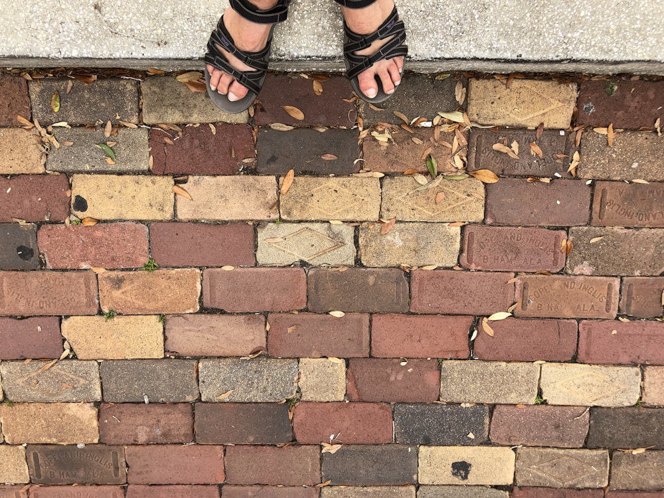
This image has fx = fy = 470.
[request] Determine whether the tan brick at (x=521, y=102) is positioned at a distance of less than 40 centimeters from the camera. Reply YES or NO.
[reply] NO
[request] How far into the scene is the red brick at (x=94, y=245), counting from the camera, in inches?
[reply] 38.9 inches
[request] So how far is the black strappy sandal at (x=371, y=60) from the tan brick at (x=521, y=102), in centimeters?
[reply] 33.4 centimeters
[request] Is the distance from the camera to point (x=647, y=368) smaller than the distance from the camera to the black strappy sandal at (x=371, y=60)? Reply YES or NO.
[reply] NO
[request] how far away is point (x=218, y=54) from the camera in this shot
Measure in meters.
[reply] 0.837 meters
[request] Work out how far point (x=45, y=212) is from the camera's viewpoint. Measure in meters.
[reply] 0.975 meters
